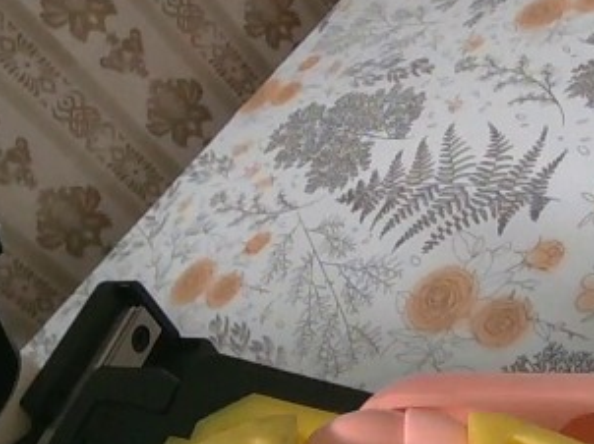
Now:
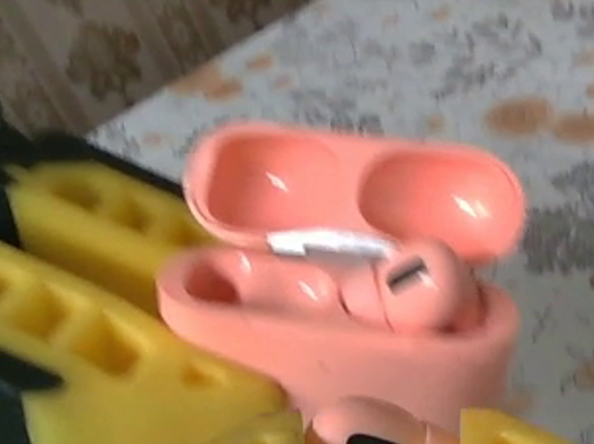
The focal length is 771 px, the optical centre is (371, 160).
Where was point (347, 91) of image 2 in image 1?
[392, 51]
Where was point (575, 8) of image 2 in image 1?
out of view
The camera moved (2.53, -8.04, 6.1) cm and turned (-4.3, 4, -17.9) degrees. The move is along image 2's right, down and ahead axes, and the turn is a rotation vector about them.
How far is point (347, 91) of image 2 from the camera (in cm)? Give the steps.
Same point in image 1: (392, 51)
Lens distortion: small
Without the rotation = (392, 51) rotated by (4.3, -4, 17.9) degrees = (381, -4)
Shift in y = -4 - 91 = -95 px
Pixels from centre = -4 - 160 = -164 px
Depth = (focal length * move down - pixels from centre * move ahead) / shift = (771 * (-8.04) - (-164) * 6.1) / (-95) = (-6198.84 - (-1000.4)) / (-95) = -5198.44 / (-95) = 54.7 cm
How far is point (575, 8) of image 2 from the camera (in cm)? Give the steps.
Same point in image 1: out of view, so can't triangulate
Depth by eye: about 55.0 cm
